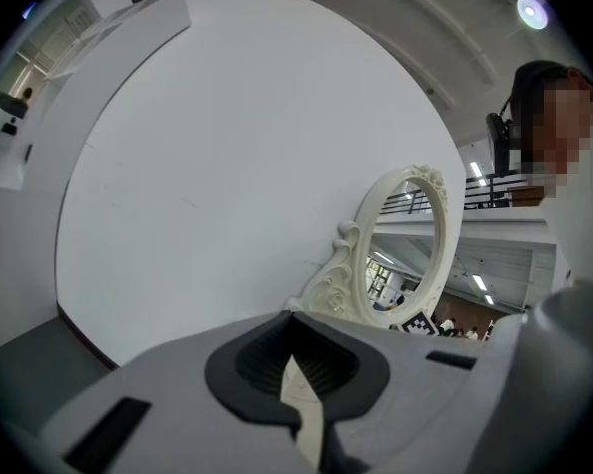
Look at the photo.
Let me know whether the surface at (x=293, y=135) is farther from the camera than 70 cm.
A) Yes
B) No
B
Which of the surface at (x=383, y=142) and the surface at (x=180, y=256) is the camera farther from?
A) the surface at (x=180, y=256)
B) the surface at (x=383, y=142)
B
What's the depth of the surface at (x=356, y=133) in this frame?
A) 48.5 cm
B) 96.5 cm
A
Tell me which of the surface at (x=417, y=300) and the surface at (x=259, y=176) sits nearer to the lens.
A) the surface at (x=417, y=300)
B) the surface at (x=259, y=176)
B
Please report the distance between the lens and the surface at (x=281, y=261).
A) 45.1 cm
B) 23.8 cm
A
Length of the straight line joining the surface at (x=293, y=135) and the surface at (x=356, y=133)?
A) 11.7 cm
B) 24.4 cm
B
